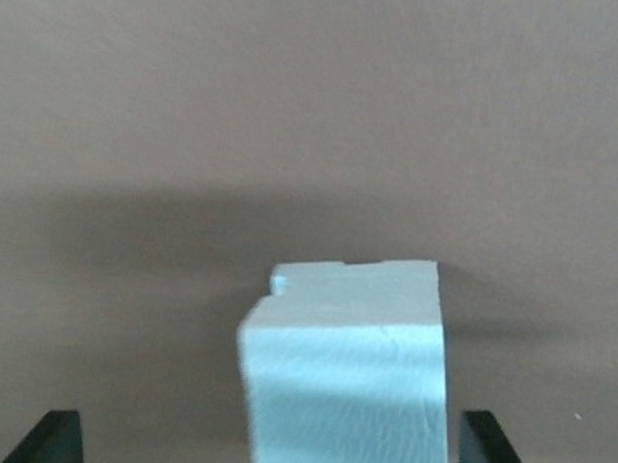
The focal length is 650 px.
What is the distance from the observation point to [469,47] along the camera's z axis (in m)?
0.214

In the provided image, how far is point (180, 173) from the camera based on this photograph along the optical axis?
0.774 ft

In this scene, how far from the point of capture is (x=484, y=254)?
23.0 centimetres

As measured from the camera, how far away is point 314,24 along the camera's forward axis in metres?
0.217

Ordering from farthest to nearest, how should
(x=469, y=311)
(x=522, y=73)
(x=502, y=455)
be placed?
1. (x=469, y=311)
2. (x=522, y=73)
3. (x=502, y=455)

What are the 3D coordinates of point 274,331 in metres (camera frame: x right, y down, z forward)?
(-0.009, 0.025, 0.166)

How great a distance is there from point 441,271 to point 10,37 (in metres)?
0.179

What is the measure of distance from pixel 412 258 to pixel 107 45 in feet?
0.441

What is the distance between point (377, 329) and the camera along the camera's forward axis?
0.162 metres

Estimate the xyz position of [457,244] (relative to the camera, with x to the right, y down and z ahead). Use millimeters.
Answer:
(53, 5, 230)

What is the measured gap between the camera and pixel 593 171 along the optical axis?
0.219m

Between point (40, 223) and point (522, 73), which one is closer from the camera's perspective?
point (522, 73)

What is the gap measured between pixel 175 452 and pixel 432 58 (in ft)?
0.605

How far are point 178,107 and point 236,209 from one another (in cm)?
4.3

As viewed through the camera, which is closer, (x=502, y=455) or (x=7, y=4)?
(x=502, y=455)

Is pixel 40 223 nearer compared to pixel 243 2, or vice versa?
pixel 243 2

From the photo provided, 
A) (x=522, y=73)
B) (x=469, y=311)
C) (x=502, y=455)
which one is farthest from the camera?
(x=469, y=311)

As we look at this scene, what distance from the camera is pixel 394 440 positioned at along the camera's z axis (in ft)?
0.554

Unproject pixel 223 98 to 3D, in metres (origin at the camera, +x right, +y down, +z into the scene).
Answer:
(-0.031, -0.048, 0.228)

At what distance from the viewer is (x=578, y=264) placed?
22.7 centimetres

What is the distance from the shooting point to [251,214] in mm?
237

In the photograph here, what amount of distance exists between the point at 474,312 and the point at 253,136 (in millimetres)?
102

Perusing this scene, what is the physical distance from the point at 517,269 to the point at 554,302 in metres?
0.018
